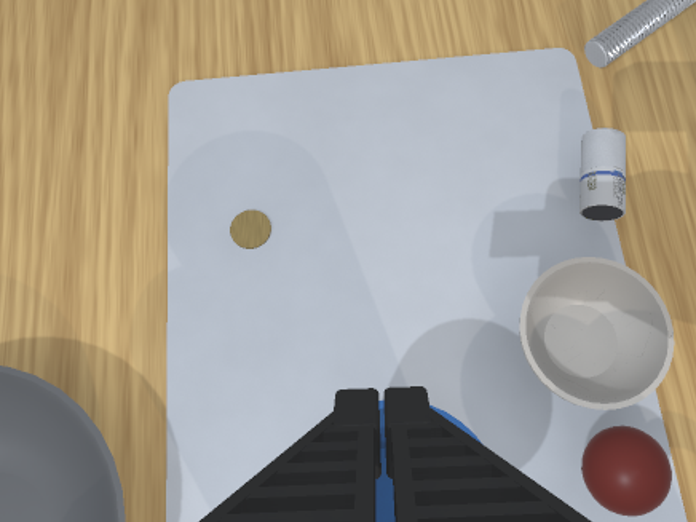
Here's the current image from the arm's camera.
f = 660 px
The coin at (251, 229) is farther from the camera than the ball at (626, 471) by 8.8 cm.
The ball at (626, 471) and the coin at (251, 229) are 24.1 cm apart.
The z-distance from the camera to point (289, 211) is 40.1 cm.
The estimated distance from the battery at (602, 174) to the bowl at (596, 332) is 9.1 cm.
